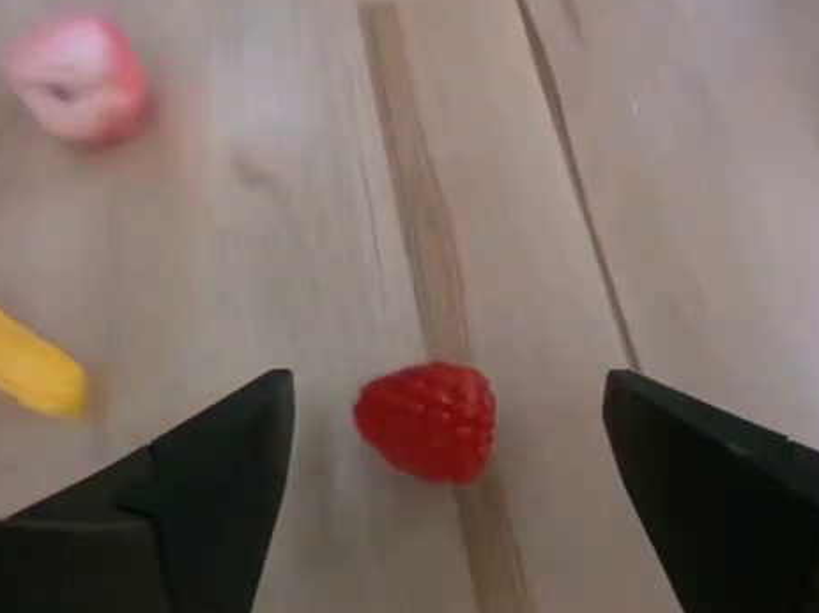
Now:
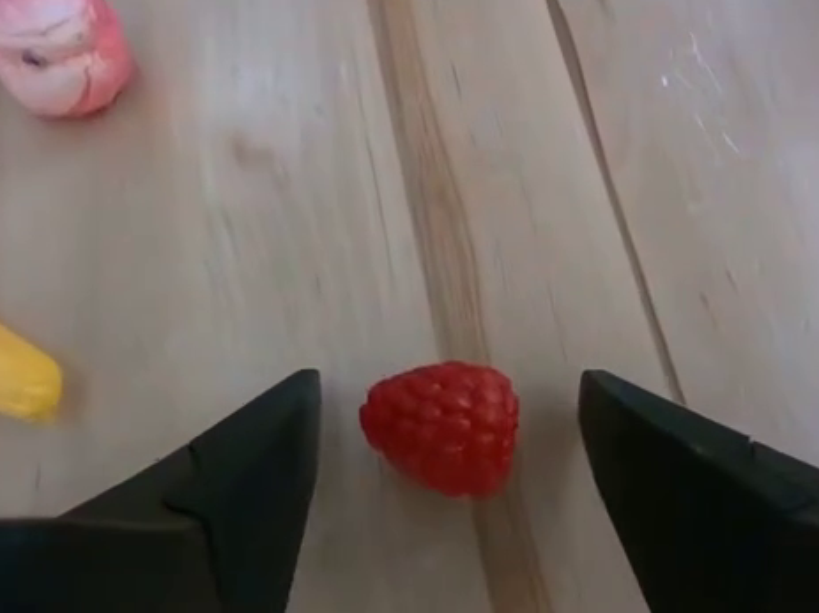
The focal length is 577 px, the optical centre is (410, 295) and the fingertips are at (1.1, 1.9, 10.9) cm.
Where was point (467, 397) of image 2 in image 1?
[449, 393]
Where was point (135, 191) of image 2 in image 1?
[150, 210]
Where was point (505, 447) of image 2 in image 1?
[482, 439]
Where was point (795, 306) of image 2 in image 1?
[754, 321]
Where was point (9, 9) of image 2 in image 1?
[40, 48]
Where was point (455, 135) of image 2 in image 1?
[442, 157]
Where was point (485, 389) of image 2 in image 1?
[465, 387]
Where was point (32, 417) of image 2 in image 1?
[61, 413]
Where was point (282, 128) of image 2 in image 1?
[284, 150]
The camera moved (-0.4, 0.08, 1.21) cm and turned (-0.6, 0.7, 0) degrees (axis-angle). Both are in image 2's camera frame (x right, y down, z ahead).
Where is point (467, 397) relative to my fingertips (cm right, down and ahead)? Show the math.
Match in image 1: (449, 393)
Lens distortion: small
With the camera's turn undone = (449, 393) rotated by (0.6, -0.7, 0) degrees = (442, 387)
Parallax in x = 442 − 467 = -25 px
Pixels from centre = 442 − 410 = 32 px
Depth = (focal length × move right − pixels from centre × move ahead) ÷ parallax = (577 × (-0.4) − 32 × 1.21) ÷ (-25) = (-230.8 − 38.72) ÷ (-25) = -269.52 ÷ (-25) = 10.8 cm
Right of the camera = (x − centre x) × depth ÷ focal length = (467 − 410) × 10.8 ÷ 577 = 1.1 cm
Down from the camera = (y − centre y) × depth ÷ focal length = (397 − 295) × 10.8 ÷ 577 = 1.9 cm
Offset = (right, down, depth) − fingertips = (1.1, 1.9, 10.8) − (1.1, 1.9, 10.9) = (0.0, 0.0, -0.1) cm
Between the fingers? yes
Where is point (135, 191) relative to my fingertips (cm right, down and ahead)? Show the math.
Match in image 1: (150, 210)
Lens distortion: small
With the camera's turn undone = (150, 210) rotated by (0.6, -0.7, 0) degrees = (141, 203)
Parallax in y = 203 − 191 = 12 px
Pixels from centre = 203 − 295 = -92 px
Depth = (focal length × move down − pixels from centre × move ahead) ÷ parallax = (577 × 0.08 − (-92) × 1.21) ÷ 12 = (46.16 − (-111.32)) ÷ 12 = 157.48 ÷ 12 = 13.1 cm
Right of the camera = (x − centre x) × depth ÷ focal length = (135 − 410) × 13.1 ÷ 577 = -6.2 cm
Down from the camera = (y − centre y) × depth ÷ focal length = (191 − 295) × 13.1 ÷ 577 = -2.4 cm
Offset = (right, down, depth) − fingertips = (-6.2, -2.4, 13.1) − (1.1, 1.9, 10.9) = (-7.3, -4.3, 2.2) cm
Between the fingers? no
